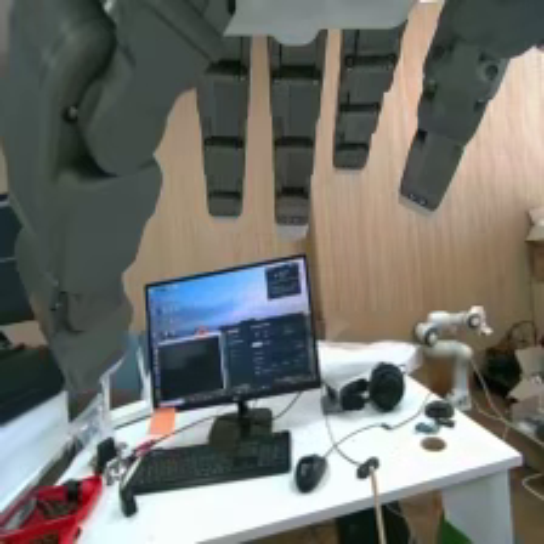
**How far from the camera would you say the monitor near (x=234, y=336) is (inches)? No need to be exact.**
42in or so.

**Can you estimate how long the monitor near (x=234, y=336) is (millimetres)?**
It's 527mm long.

